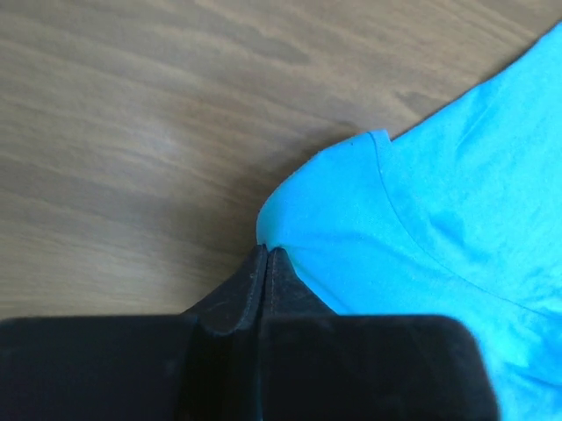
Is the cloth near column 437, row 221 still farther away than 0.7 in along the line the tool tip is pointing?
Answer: Yes
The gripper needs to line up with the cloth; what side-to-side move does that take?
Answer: Maybe 3.7 in right.
